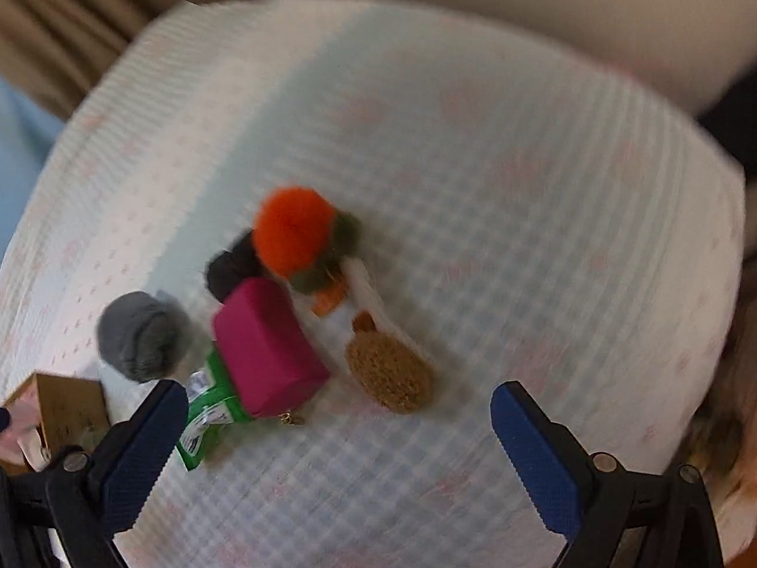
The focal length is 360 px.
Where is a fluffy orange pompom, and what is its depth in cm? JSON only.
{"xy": [295, 218], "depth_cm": 24.8}
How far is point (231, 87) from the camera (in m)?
0.416
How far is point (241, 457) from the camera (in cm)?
27.3
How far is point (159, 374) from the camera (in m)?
0.313
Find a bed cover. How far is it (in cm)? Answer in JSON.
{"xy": [552, 226], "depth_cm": 23.3}
